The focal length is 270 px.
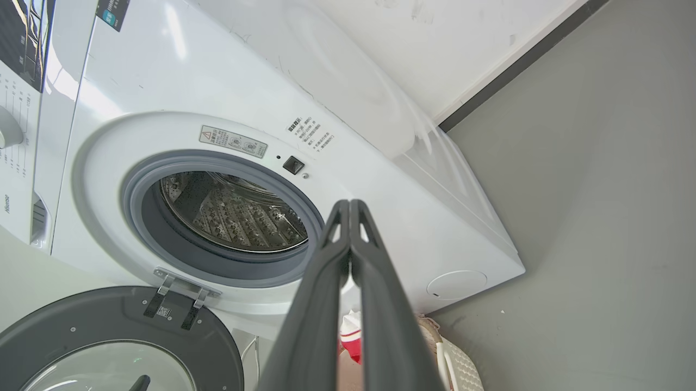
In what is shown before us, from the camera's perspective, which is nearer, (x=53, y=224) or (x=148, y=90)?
(x=148, y=90)

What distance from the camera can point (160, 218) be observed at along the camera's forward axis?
1.695ft

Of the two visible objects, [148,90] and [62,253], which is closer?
[148,90]

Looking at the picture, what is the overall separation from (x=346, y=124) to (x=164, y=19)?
0.649 feet

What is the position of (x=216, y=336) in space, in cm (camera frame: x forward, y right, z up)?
(57.7, -28.0, -31.3)

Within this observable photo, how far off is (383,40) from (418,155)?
51.3 centimetres

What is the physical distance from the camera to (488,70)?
82.0 cm

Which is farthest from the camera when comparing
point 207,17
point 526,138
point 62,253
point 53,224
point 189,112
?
point 526,138

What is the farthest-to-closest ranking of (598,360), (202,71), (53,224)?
1. (53,224)
2. (598,360)
3. (202,71)

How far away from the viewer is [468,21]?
0.739 metres

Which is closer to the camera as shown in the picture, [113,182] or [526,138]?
[113,182]

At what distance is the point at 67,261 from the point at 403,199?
660 mm

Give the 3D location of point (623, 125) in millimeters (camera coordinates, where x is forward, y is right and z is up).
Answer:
(512, 554, 134)

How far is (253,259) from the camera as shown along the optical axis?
631 millimetres

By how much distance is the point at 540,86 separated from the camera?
2.409 feet

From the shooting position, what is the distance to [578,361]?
0.395m

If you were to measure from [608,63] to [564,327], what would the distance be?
60.9 centimetres

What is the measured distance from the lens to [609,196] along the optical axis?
0.473m

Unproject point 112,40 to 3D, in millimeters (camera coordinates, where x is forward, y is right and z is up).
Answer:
(255, -229, 150)

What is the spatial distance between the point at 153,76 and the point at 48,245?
1.534 feet

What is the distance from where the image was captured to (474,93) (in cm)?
86.2

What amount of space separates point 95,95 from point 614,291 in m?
0.762

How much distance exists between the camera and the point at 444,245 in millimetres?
445
